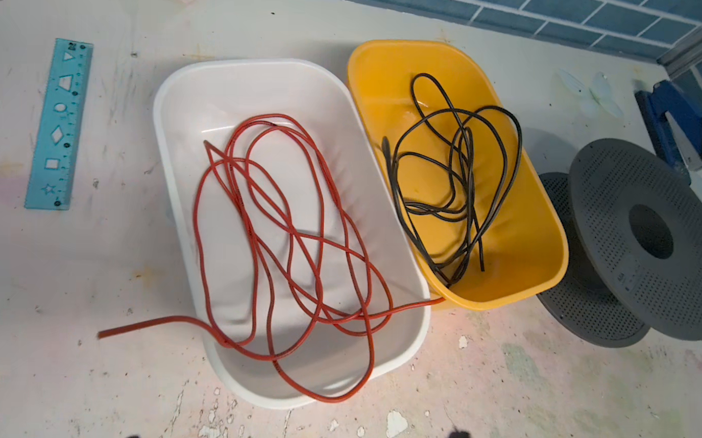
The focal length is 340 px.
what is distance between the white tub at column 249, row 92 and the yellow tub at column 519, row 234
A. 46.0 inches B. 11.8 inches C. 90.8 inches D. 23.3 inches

B

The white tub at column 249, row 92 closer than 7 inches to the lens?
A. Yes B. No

B

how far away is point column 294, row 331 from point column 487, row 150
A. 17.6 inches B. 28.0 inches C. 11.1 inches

C

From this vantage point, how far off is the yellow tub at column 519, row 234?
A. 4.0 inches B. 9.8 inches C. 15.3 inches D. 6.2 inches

C

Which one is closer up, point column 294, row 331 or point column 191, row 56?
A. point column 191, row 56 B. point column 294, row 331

B

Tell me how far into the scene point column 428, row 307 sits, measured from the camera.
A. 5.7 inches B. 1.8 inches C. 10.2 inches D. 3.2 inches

C

